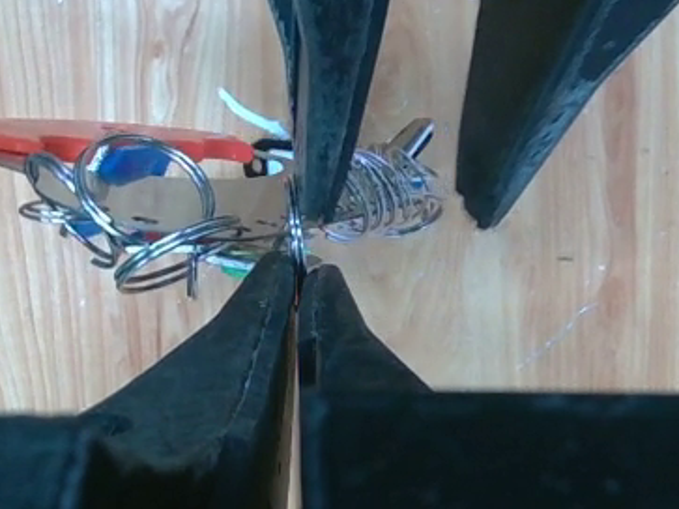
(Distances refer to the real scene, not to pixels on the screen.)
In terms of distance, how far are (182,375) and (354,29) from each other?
0.048m

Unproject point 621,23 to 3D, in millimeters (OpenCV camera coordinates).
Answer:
(37, -31, 104)

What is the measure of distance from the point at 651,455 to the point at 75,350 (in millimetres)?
315

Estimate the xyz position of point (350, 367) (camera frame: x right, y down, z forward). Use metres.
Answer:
(0.001, 0.013, 0.093)

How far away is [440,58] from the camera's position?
1.063ft

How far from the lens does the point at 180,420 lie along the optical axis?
7.9cm

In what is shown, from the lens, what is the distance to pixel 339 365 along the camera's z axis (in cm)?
9.4

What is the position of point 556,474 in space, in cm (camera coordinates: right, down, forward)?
(0.9, 0.9, 3.3)

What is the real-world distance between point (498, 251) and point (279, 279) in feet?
0.731

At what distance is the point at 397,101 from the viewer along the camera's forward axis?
32.5 centimetres

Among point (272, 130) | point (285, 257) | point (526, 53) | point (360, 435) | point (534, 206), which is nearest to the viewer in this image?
point (360, 435)

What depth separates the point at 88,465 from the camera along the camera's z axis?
0.133 feet

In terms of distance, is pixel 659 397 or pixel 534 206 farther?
pixel 534 206

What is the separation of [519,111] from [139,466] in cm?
9.4

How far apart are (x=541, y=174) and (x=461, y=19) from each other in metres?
0.074

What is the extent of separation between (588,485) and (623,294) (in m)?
0.340

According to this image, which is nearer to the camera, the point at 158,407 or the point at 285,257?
the point at 158,407

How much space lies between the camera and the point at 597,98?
33.6cm

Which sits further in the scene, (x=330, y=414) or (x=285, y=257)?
(x=285, y=257)

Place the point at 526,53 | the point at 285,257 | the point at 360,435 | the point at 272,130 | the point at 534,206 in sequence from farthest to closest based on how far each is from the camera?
1. the point at 534,206
2. the point at 272,130
3. the point at 285,257
4. the point at 526,53
5. the point at 360,435

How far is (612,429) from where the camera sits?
34mm

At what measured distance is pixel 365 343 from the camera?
0.337 ft

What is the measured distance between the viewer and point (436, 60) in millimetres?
324
